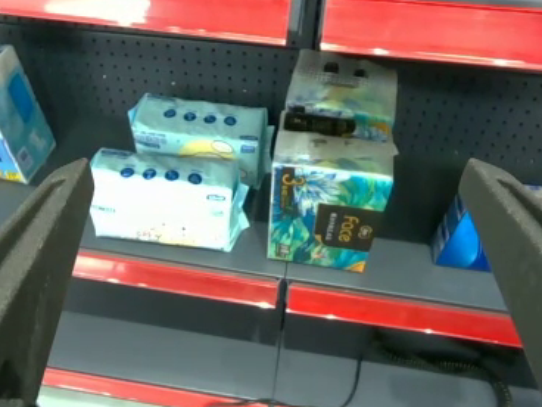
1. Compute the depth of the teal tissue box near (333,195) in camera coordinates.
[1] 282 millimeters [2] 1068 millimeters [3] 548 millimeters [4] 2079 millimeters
3
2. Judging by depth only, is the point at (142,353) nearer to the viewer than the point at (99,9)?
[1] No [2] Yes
1
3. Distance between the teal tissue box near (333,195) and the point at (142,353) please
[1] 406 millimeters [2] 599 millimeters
2
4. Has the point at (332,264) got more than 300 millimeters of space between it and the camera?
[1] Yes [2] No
1
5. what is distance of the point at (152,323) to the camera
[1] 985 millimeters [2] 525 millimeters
1
